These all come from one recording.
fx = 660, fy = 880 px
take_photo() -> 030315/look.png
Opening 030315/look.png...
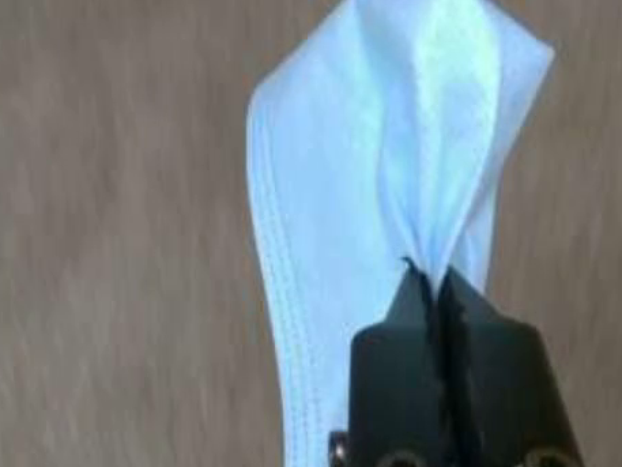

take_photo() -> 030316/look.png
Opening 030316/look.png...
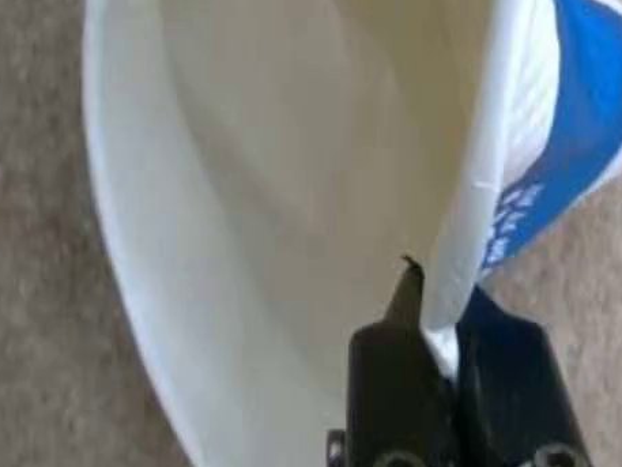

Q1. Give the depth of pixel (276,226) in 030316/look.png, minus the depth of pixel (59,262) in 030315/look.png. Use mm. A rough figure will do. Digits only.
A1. -244

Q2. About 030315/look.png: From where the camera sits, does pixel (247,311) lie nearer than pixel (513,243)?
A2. nope

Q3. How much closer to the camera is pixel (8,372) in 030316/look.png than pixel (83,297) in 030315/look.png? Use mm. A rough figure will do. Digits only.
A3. 248

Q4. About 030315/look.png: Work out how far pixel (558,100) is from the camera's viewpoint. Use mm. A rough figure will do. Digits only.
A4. 317

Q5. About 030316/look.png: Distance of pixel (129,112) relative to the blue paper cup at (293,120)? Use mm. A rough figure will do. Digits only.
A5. 38

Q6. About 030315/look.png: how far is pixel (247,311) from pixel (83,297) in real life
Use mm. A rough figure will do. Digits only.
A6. 108

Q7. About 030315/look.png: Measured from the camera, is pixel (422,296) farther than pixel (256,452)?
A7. nope

